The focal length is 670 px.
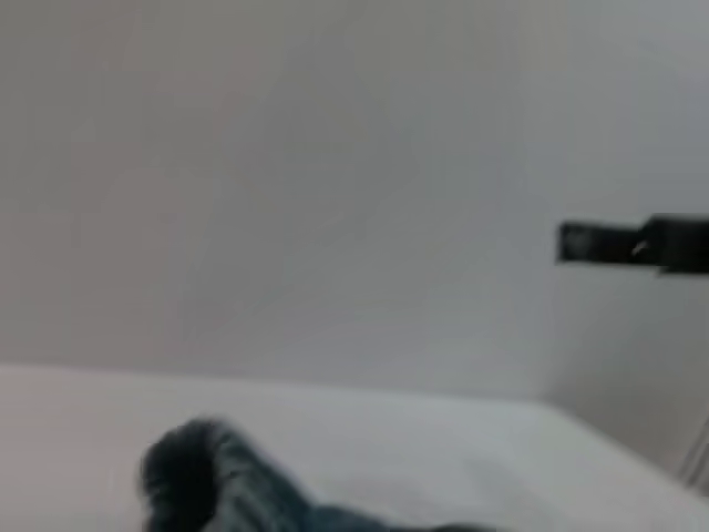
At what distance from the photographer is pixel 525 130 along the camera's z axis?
53.9cm

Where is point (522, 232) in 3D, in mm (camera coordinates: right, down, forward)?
(151, -32, 587)

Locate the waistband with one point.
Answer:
(198, 478)

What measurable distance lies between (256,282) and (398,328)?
143mm

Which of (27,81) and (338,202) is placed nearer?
(27,81)

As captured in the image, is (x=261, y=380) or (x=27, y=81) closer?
(x=27, y=81)

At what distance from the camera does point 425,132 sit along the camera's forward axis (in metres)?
0.48

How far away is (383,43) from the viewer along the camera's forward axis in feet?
1.42

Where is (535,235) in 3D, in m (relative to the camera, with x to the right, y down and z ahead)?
(0.166, -0.029, 0.599)

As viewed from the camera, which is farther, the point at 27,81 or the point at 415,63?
the point at 415,63

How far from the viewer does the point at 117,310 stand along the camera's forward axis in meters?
0.41

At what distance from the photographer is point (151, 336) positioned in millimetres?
423

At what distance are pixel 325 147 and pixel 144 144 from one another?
4.65 inches

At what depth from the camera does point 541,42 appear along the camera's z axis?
1.678ft

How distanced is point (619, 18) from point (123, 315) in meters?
0.45

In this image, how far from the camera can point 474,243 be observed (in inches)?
21.98

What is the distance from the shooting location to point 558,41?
20.51 inches

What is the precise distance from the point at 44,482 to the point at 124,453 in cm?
4.7
